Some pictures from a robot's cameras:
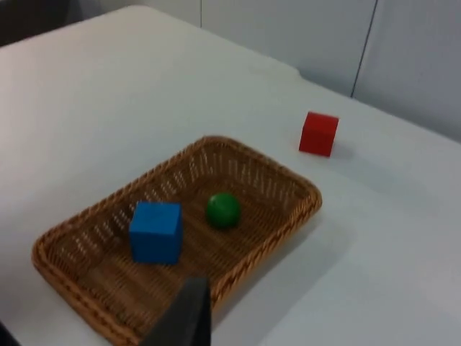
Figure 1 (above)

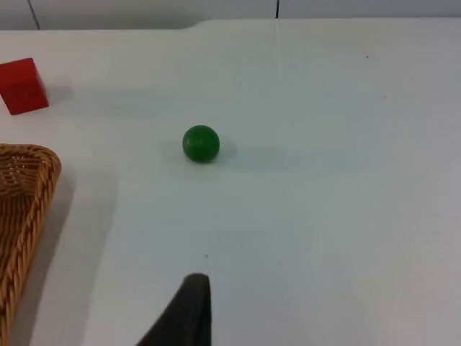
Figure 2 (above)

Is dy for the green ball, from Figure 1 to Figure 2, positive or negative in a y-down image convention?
Negative.

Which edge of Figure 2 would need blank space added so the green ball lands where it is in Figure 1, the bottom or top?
Top.

